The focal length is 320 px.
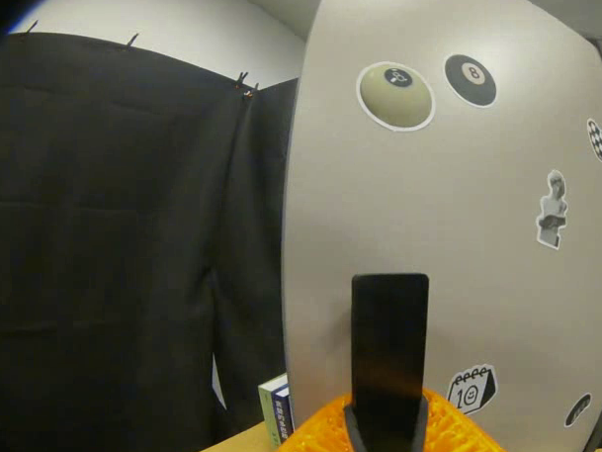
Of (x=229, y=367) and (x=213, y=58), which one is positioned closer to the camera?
(x=229, y=367)

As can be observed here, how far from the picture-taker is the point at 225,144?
1.039 meters

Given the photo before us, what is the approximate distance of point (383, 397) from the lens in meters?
0.113

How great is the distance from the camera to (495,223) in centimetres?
15.9

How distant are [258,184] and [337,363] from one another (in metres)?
0.888

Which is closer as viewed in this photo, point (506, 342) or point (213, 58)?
point (506, 342)

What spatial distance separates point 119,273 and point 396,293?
0.911 m

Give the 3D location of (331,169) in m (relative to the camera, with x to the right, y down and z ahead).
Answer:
(0.013, -0.030, 0.148)

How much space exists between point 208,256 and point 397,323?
0.912m

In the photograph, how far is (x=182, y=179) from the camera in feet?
3.121

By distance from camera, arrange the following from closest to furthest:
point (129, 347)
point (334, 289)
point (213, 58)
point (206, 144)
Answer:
point (334, 289) < point (129, 347) < point (206, 144) < point (213, 58)

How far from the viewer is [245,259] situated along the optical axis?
934 mm

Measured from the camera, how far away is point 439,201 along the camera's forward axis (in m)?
0.155

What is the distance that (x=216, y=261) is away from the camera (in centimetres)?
98.0

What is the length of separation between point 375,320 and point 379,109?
0.391ft

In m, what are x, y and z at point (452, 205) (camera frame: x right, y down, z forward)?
(0.078, -0.014, 0.156)

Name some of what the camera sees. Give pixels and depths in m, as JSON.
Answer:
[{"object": "cabinet door", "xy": [449, 220], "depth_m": 0.155}]

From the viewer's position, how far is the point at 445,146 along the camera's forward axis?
0.522 feet
